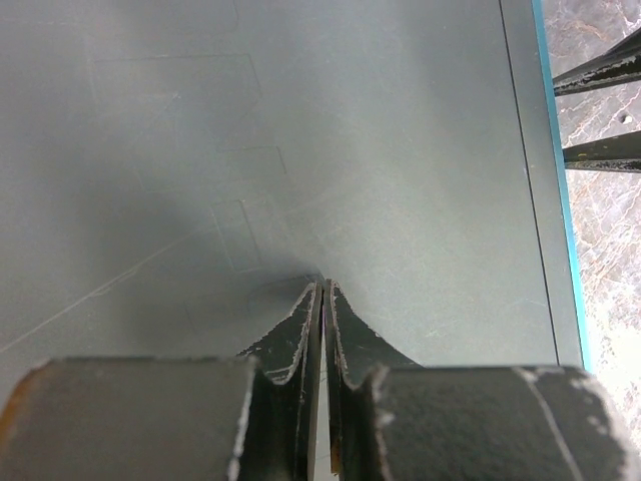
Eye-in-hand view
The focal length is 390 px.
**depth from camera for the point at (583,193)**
0.239 meters.

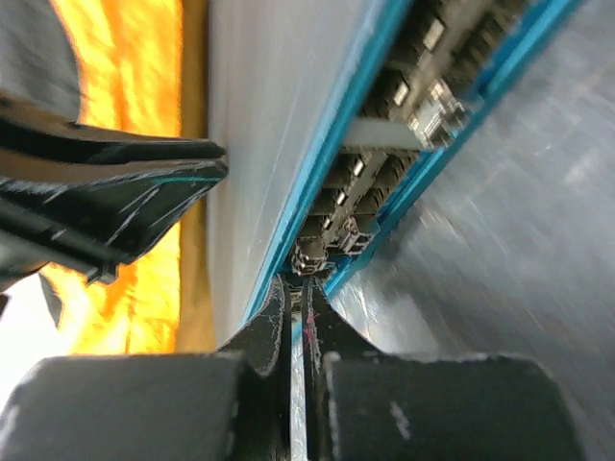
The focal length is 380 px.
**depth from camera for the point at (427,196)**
0.109 meters.

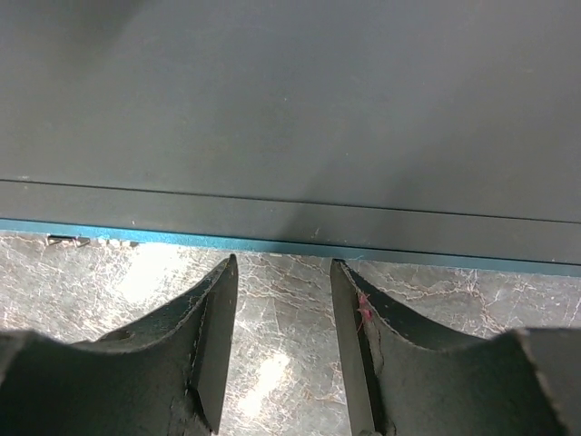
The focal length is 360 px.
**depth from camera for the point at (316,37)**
0.132 meters.

